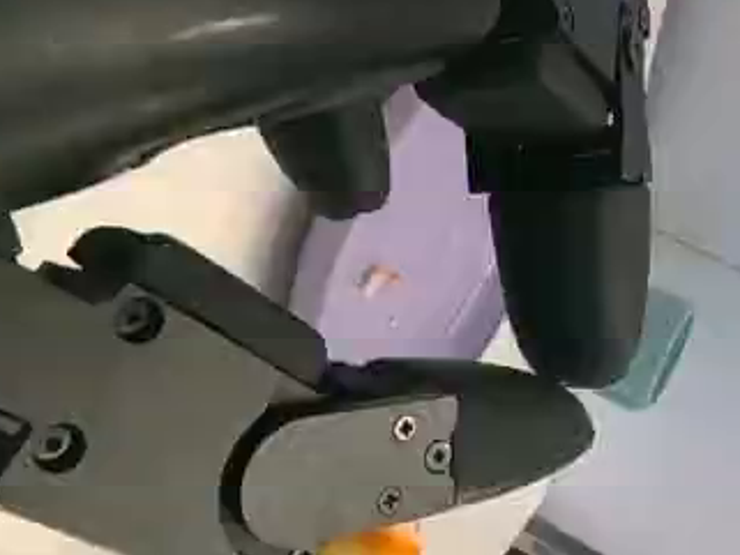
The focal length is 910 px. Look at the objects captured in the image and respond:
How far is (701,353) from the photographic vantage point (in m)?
0.72

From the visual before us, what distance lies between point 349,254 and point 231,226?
6.8 centimetres

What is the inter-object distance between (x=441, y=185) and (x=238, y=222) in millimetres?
127

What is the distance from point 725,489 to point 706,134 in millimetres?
321

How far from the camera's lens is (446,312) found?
46.5cm

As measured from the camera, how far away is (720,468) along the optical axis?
0.75 metres

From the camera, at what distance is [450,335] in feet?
1.55

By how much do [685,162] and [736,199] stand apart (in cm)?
4.7

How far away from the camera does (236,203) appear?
1.004ft

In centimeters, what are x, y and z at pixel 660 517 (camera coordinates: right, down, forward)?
(27.1, 22.6, 82.4)

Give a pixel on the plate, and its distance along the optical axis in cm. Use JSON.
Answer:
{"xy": [397, 277], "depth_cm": 41.4}

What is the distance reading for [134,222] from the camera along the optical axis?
27.0 centimetres

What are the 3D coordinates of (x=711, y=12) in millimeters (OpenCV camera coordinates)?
(233, -183, 594)

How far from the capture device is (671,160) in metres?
0.67

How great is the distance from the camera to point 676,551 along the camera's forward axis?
2.715 feet
